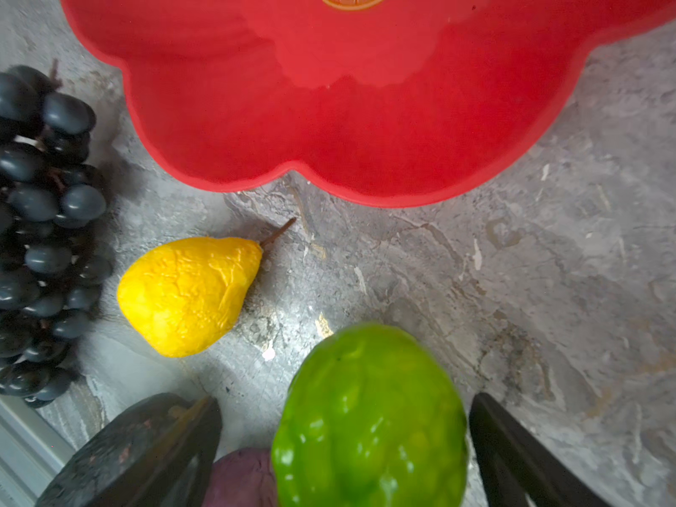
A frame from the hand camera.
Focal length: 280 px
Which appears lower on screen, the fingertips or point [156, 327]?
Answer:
The fingertips.
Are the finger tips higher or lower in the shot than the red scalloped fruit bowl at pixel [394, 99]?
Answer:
Lower.
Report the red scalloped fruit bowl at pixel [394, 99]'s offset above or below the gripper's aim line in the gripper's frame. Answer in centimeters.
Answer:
Up 8.6 cm.
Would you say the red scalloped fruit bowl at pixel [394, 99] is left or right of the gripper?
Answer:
Right.
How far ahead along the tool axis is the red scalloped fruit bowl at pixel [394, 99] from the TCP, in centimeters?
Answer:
8.3 cm.
